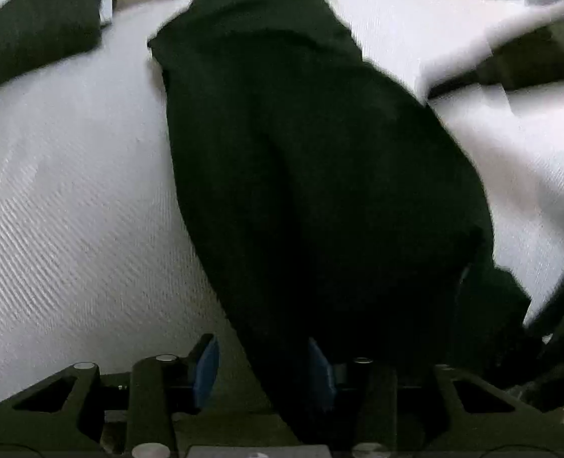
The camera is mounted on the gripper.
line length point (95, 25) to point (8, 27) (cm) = 14.7
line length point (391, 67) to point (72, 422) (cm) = 49.2
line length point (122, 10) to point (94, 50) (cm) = 13.1
